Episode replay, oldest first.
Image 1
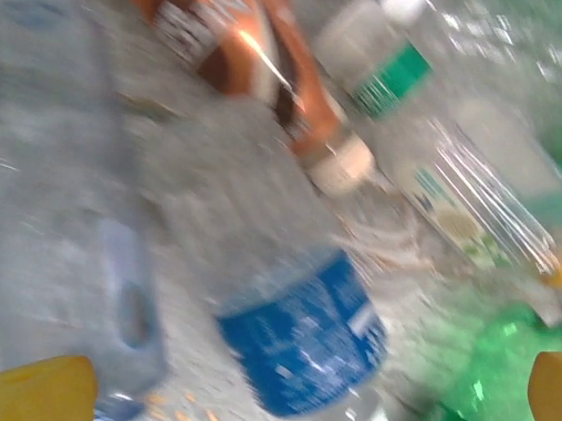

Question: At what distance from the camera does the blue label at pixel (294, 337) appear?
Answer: Approx. 157 mm

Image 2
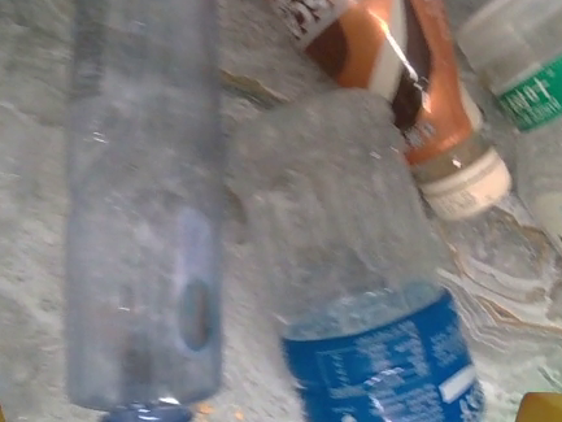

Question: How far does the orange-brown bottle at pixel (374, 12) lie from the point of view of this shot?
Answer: Approx. 175 mm

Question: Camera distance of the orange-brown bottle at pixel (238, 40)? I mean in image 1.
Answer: Approx. 178 mm

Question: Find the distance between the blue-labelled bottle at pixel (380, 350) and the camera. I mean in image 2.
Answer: Approx. 155 mm

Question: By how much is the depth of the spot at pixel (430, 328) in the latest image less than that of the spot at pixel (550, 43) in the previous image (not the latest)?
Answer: 85 mm

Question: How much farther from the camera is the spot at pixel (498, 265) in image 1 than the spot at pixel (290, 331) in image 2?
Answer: 60 mm

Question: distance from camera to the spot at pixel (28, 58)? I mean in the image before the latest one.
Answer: Approx. 154 mm

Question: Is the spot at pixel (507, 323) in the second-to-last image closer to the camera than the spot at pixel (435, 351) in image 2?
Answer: No

